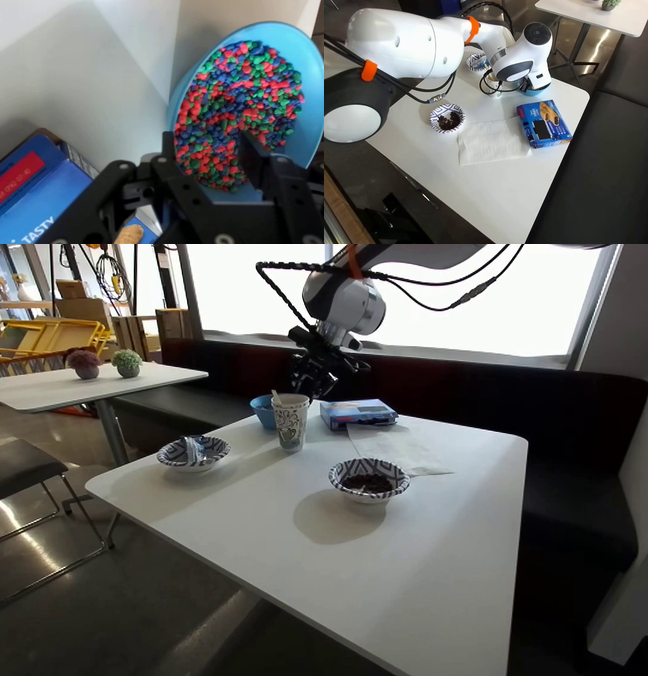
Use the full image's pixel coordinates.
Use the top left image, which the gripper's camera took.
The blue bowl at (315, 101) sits 262 millimetres from the camera.
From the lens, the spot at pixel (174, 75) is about 241 millimetres away.
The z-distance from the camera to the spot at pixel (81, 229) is 81 millimetres.
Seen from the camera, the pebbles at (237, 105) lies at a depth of 254 millimetres.
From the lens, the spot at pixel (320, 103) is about 258 millimetres away.
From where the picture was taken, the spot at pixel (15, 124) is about 191 millimetres away.
